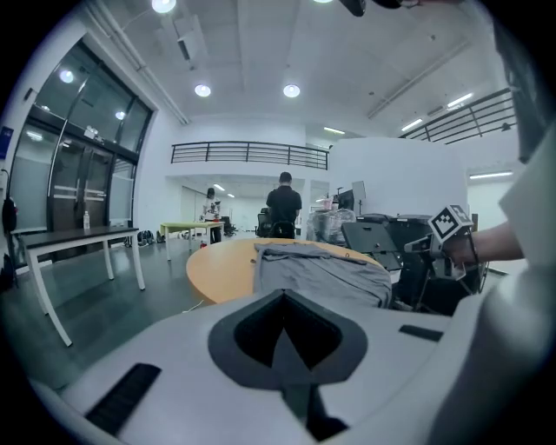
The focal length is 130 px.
<question>Relative to pixel (371, 288), how far back does pixel (300, 120) sit?</question>
<answer>410cm.</answer>
<question>Need the closer of the railed balcony located at (247, 154) and pixel (384, 244) to the camera.</question>
<answer>Pixel (384, 244).</answer>
<question>Compute the norm of the vector from pixel (384, 244) to the railed balcony located at (247, 154).</question>
<answer>479cm.</answer>
<question>Please tell me whether pixel (319, 223) or pixel (379, 164) is farther from the camera.</question>
<answer>Pixel (379, 164).</answer>
<question>What's the distance from my viewpoint to pixel (379, 173)?</question>
<answer>232cm.</answer>
<question>How far off is pixel (292, 194) from whoever took this picture?</question>
<answer>170cm.</answer>
<question>Estimate, in the real 3D scene, the distance from pixel (292, 194) to pixel (319, 223).</question>
<answer>52cm.</answer>
